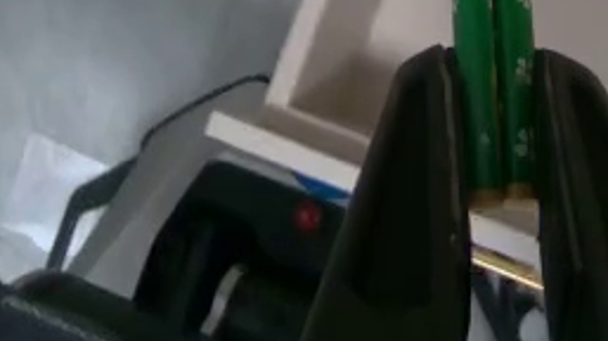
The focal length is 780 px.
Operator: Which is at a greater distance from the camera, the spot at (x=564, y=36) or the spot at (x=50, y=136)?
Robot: the spot at (x=50, y=136)
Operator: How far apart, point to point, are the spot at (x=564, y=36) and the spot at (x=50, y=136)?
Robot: 86.8 cm
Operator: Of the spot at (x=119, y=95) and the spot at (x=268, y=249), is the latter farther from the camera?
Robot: no
